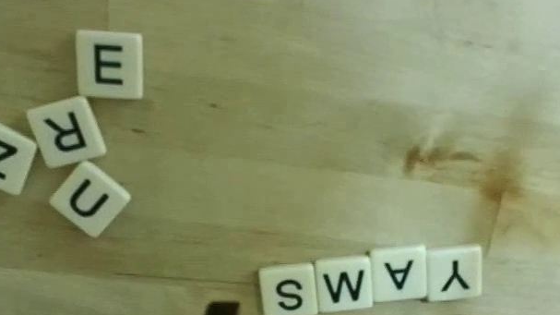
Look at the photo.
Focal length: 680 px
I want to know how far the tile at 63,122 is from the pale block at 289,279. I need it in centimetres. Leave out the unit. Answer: 8.7
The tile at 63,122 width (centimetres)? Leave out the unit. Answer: 1.9
